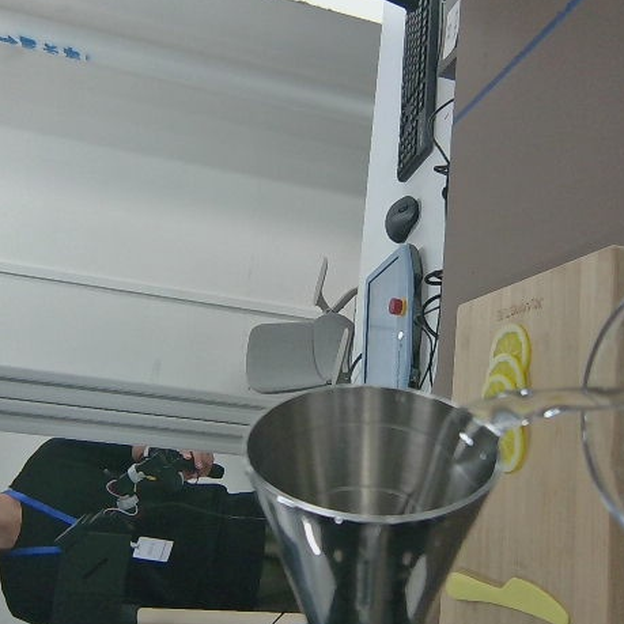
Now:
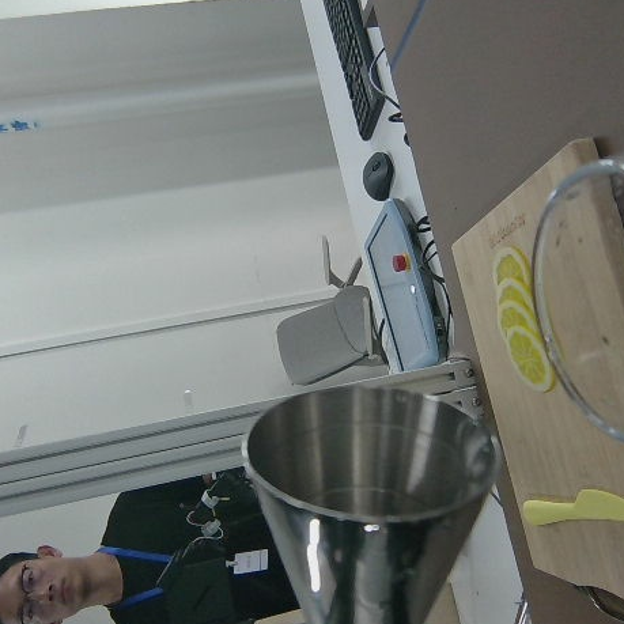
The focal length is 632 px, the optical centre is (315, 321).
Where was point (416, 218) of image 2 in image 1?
[427, 269]
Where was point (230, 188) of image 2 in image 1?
[251, 182]
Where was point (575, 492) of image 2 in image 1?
[505, 578]
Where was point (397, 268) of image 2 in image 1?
[392, 310]
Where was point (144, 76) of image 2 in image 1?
[207, 50]
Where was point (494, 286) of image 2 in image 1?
[489, 357]
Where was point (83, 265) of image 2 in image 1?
[85, 207]
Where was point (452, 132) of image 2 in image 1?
[494, 200]
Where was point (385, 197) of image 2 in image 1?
[401, 240]
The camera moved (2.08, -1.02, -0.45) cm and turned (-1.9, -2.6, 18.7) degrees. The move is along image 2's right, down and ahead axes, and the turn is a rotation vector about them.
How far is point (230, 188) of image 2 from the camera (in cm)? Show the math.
In image 1: (251, 182)
Lens distortion: small
With the camera's turn undone = (251, 182) rotated by (1.9, 2.6, -18.7) degrees = (234, 184)
Shift in x = 234 - 230 = 4 px, too small to triangulate
Depth by eye ~ 274.1 cm
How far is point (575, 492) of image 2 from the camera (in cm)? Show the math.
In image 1: (505, 578)
Lens distortion: small
With the camera's turn undone = (505, 578) rotated by (1.9, 2.6, -18.7) degrees = (604, 479)
Shift in x = 604 - 575 = 29 px
Pixels from centre = 604 - 315 = 289 px
Depth = (focal length * move right - pixels from centre * move ahead) / shift = (632 * 2.08 - 289 * (-0.45)) / 29 = (1314.56 - (-130.05)) / 29 = 1444.61 / 29 = 49.8 cm
